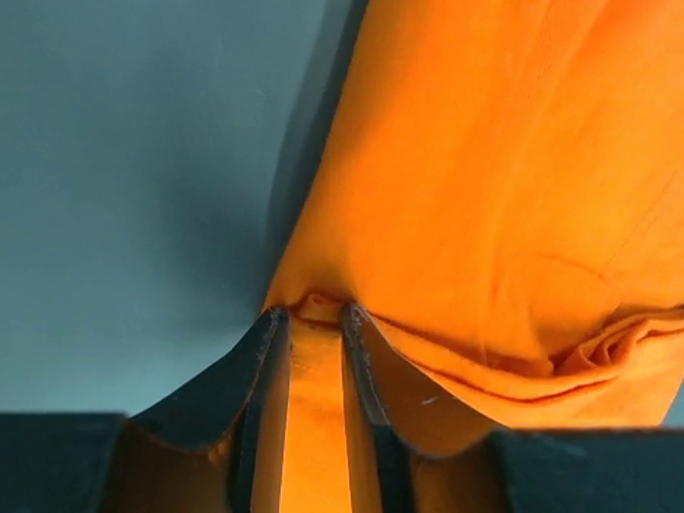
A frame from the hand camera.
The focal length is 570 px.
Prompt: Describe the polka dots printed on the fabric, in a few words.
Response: No polka dots; the fabric is plain.

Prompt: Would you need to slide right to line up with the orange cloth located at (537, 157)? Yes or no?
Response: Yes.

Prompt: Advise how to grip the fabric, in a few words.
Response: Pinch a raised fold gently.

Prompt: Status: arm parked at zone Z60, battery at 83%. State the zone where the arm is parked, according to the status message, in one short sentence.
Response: The arm is parked at zone Z60.

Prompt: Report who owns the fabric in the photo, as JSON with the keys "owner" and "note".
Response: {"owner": null, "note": "The photo can't show who owns the fabric."}

